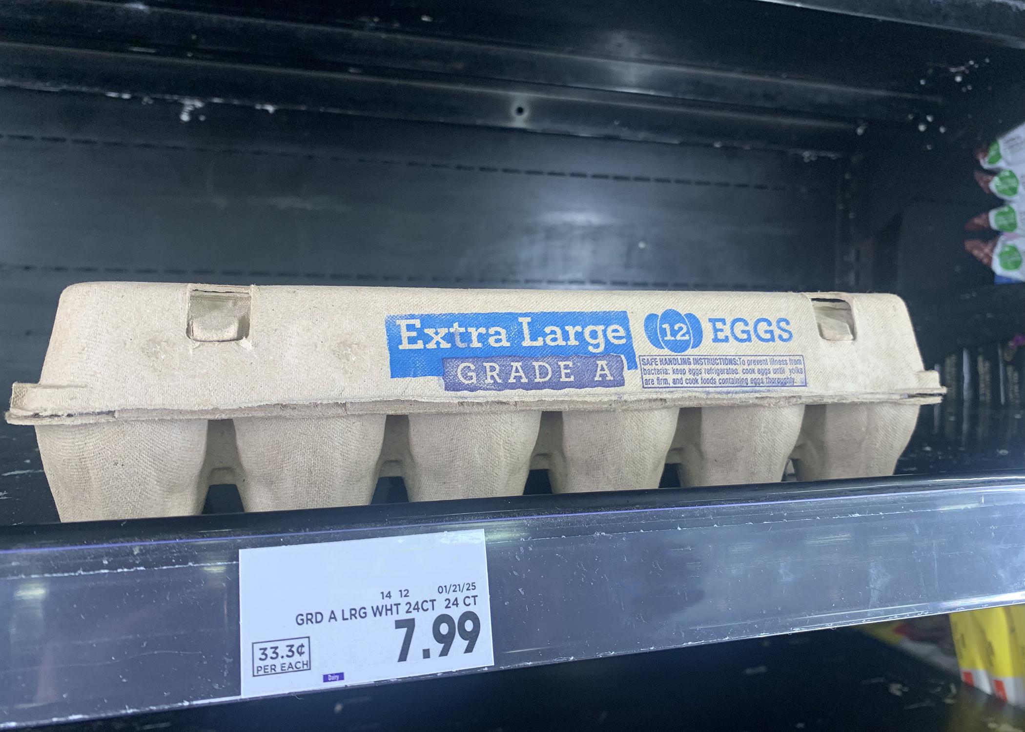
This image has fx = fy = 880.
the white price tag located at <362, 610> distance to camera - 0.26 m
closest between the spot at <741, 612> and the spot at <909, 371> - the spot at <741, 612>
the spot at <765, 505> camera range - 0.30 m
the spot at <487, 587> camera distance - 0.27 m
